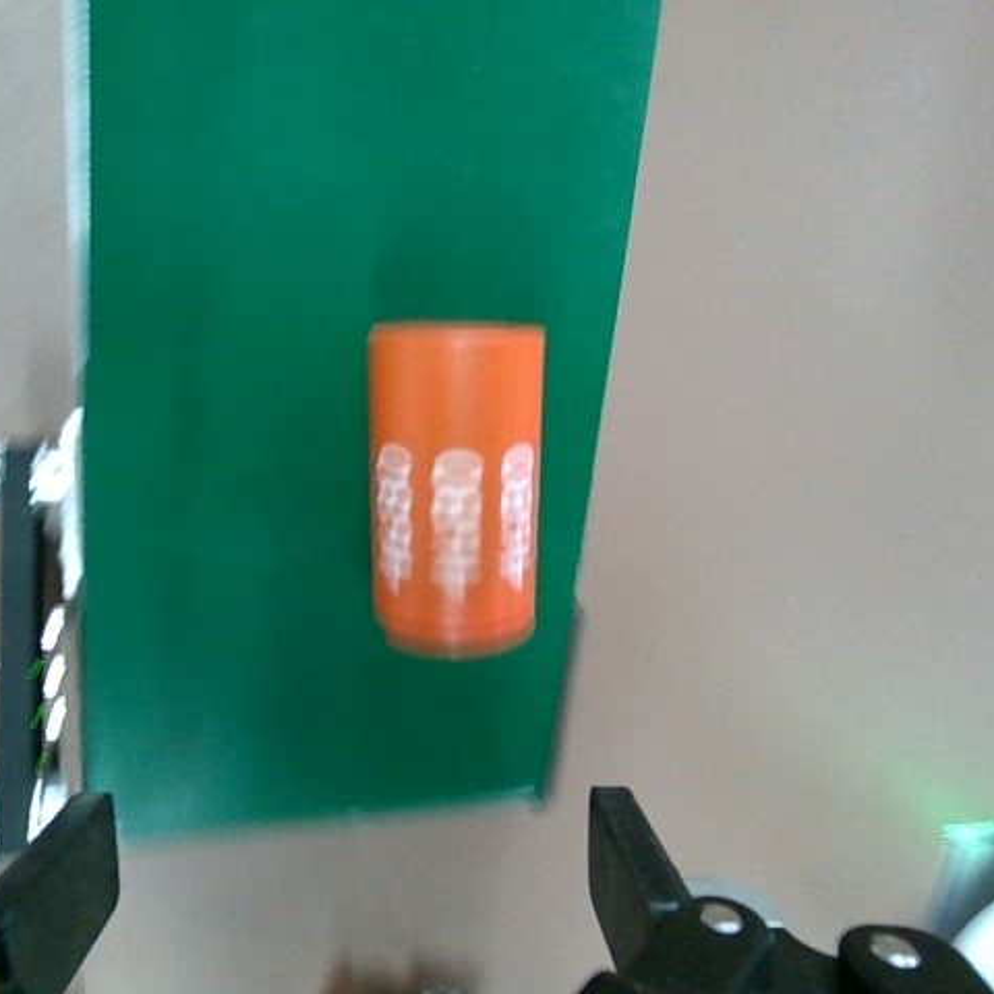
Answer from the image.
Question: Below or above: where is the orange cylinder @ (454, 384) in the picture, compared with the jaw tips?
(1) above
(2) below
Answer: (1)

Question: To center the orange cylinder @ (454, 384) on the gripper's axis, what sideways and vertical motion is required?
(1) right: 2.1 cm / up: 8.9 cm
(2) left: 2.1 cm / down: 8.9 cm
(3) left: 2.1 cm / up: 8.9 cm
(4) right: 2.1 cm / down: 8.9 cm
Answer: (1)

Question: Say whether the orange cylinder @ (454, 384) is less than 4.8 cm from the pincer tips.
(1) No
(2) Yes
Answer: (1)

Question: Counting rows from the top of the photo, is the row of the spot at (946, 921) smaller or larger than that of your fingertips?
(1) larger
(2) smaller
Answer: (1)

